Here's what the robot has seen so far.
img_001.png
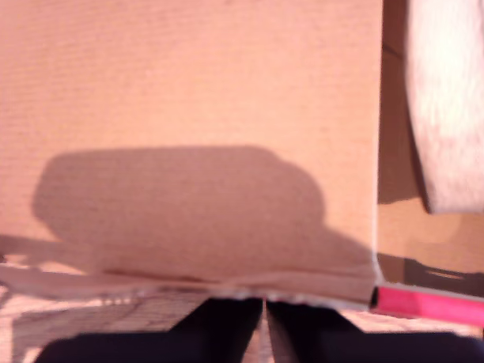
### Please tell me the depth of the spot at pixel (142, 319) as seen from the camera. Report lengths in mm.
I'd say 187 mm.

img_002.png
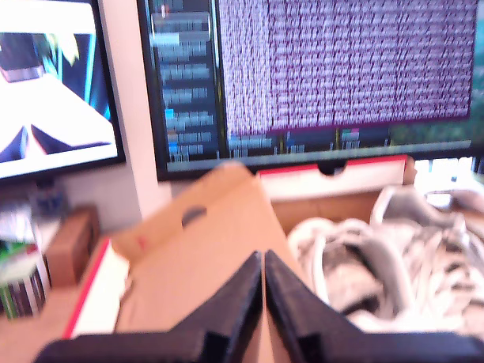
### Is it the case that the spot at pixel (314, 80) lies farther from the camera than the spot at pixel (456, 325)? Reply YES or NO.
YES

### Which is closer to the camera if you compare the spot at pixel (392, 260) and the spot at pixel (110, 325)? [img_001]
Looks like the spot at pixel (110, 325).

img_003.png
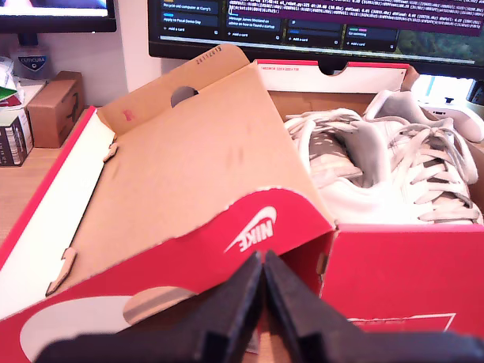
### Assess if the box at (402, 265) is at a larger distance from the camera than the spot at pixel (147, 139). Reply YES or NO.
NO

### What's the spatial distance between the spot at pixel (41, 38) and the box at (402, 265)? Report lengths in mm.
It comes to 575 mm.

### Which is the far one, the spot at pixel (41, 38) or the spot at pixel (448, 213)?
Looks like the spot at pixel (41, 38).

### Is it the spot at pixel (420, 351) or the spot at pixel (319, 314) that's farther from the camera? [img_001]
The spot at pixel (319, 314) is the more distant one.

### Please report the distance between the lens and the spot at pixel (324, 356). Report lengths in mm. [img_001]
It's roughly 52 mm from the lens.

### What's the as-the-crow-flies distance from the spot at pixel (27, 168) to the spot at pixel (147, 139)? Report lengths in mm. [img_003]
About 134 mm.

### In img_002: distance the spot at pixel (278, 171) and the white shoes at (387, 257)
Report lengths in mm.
Estimated: 206 mm.

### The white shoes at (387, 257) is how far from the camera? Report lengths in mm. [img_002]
I'd estimate 315 mm.

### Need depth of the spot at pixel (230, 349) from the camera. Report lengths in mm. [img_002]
Maybe 73 mm.

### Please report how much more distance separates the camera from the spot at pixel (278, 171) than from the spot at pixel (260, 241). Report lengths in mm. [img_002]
154 mm more distance.

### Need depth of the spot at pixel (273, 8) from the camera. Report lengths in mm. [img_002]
About 457 mm from the camera.

